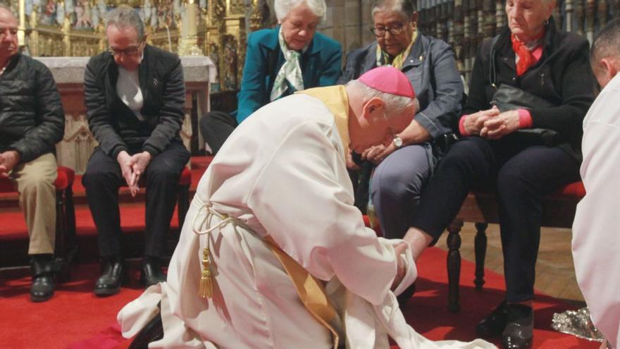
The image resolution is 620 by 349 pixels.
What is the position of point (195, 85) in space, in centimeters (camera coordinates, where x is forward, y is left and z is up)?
(677, 97, 75)

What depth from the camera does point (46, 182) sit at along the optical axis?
4656 mm

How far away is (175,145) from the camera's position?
196 inches

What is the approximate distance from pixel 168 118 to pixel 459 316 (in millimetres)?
2167

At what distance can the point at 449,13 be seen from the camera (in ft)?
28.0

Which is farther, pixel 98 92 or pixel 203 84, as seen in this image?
pixel 203 84

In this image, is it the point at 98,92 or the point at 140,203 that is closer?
the point at 98,92

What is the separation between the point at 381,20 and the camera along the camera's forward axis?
14.1 ft

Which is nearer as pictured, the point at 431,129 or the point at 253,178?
the point at 253,178

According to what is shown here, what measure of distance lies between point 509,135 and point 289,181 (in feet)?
5.86

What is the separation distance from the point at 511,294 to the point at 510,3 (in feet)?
4.74

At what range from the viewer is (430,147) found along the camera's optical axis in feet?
13.8

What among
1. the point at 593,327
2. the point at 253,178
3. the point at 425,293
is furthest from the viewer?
the point at 425,293

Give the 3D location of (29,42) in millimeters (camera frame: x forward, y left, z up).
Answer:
(8227, 2885, 1354)

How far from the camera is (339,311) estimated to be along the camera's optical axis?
2.84 meters

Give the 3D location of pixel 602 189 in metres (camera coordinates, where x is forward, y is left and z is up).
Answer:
(2.55, -0.93, -0.05)

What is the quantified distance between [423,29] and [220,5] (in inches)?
94.6

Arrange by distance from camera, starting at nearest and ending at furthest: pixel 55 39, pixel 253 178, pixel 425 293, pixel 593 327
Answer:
1. pixel 253 178
2. pixel 593 327
3. pixel 425 293
4. pixel 55 39

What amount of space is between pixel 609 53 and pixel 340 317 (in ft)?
4.47

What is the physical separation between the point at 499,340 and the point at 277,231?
1633mm

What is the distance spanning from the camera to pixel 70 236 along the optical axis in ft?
17.0

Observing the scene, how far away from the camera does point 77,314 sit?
423 cm

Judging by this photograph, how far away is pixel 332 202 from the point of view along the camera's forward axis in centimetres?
248
